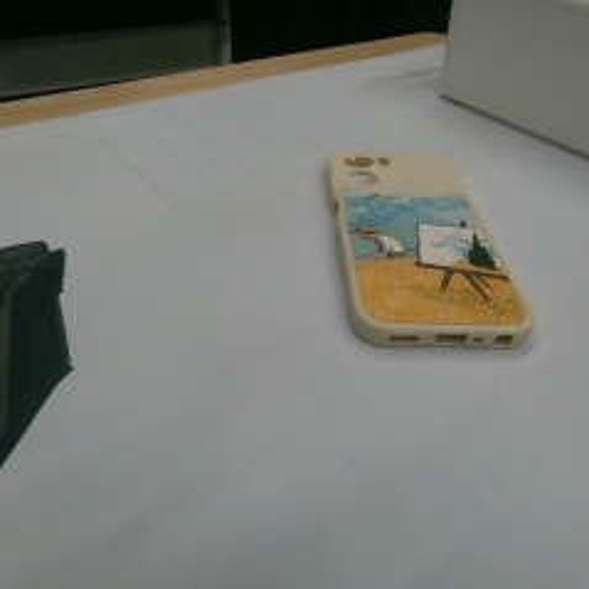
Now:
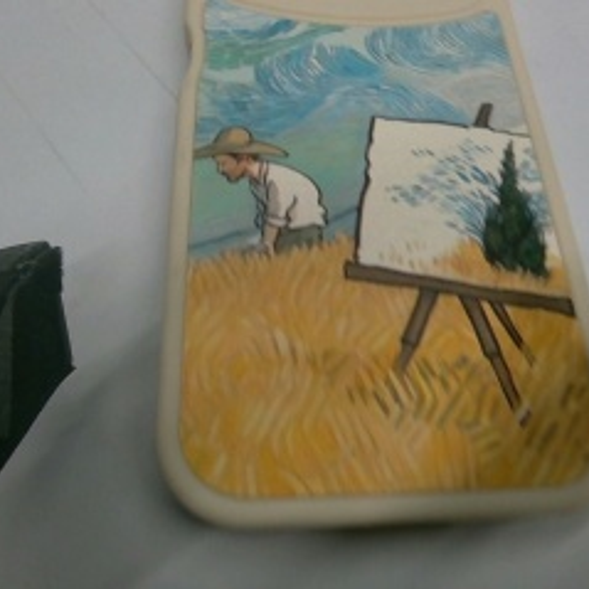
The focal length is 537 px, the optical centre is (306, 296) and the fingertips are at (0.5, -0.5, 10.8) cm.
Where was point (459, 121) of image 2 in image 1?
[453, 225]
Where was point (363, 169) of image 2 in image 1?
[416, 237]
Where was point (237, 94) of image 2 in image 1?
[361, 215]
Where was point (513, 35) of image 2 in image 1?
[471, 202]
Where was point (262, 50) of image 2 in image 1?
[368, 202]
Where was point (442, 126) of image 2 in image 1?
[446, 226]
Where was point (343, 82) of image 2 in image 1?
[403, 212]
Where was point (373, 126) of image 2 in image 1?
[418, 225]
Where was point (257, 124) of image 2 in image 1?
[372, 224]
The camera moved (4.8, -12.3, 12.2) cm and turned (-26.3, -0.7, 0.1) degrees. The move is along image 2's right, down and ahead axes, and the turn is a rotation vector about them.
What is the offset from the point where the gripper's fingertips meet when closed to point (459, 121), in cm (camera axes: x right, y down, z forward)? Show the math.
Match in image 1: (453, 225)
Lens distortion: small
Corrected for the turn = (453, 225) rotated by (26.3, 0.7, -0.1) degrees = (489, -65)
Parallax in y = -65 - 121 = -186 px
Pixels from centre = -65 - 296 = -361 px
Depth = (focal length × move down - pixels from centre × move ahead) / parallax = (537 × (-12.3) - (-361) × 12.2) / (-186) = (-6605.1 - (-4404.2)) / (-186) = -2200.9 / (-186) = 11.8 cm
Right of the camera = (x - centre x) × depth / focal length = (459 - 306) × 11.8 / 537 = 3.4 cm
Down from the camera = (y - centre y) × depth / focal length = (121 - 296) × 11.8 / 537 = -3.8 cm
Offset = (right, down, depth) - fingertips = (3.4, -3.8, 11.8) - (0.5, -0.5, 10.8) = (2.9, -3.3, 1.0) cm
Between the fingers? no
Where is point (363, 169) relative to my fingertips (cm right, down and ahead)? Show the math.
Match in image 1: (416, 237)
Lens distortion: small
Corrected for the turn = (416, 237) rotated by (26.3, 0.7, -0.1) degrees = (443, -48)
Parallax in y = -48 - 169 = -217 px
Pixels from centre = -48 - 296 = -344 px
Depth = (focal length × move down - pixels from centre × move ahead) / parallax = (537 × (-12.3) - (-344) × 12.2) / (-217) = (-6605.1 - (-4196.8)) / (-217) = -2408.3 / (-217) = 11.1 cm
Right of the camera = (x - centre x) × depth / focal length = (363 - 306) × 11.1 / 537 = 1.2 cm
Down from the camera = (y - centre y) × depth / focal length = (169 - 296) × 11.1 / 537 = -2.6 cm
Offset = (right, down, depth) - fingertips = (1.2, -2.6, 11.1) - (0.5, -0.5, 10.8) = (0.7, -2.1, 0.3) cm
Between the fingers? no
